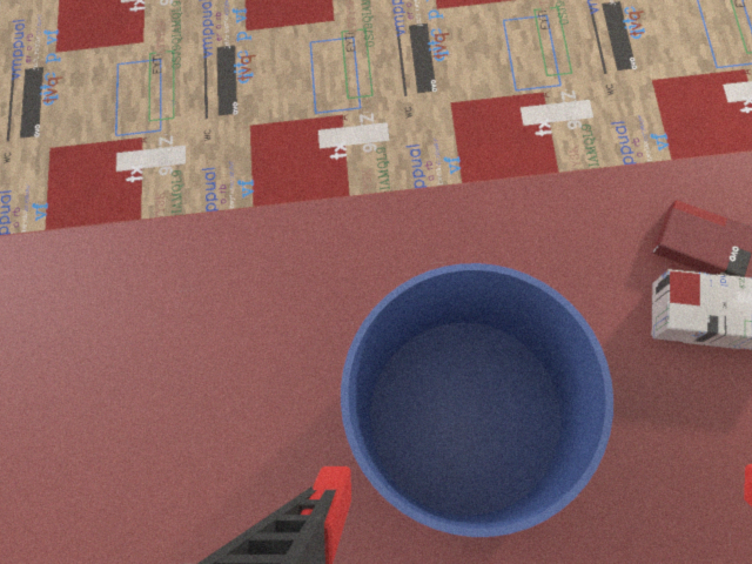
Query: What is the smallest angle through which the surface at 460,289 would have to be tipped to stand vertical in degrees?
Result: Approx. 0 deg
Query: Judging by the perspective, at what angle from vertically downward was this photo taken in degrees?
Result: Approx. 18 deg
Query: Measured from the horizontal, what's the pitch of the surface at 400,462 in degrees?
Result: Approx. 0 deg
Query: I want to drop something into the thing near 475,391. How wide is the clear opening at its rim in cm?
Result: Approx. 12 centimetres
